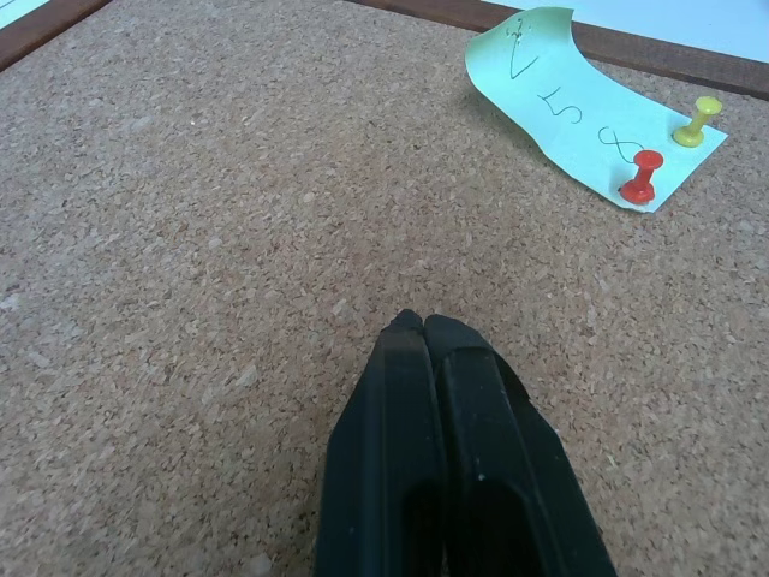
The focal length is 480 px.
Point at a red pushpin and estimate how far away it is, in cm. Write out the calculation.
Position in the image: (642, 179)
Endpoints: (632, 202), (656, 152)
Apparent size = √((656 − 632)² + (202 − 152)²) = 55 px
Physical size ≈ 1.4 cm
Depth = focal length × physical size ÷ apparent size = 480 × 1.4 ÷ 55 = 12.2 cm
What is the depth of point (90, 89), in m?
0.155
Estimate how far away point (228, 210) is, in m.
0.126
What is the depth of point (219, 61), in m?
0.164
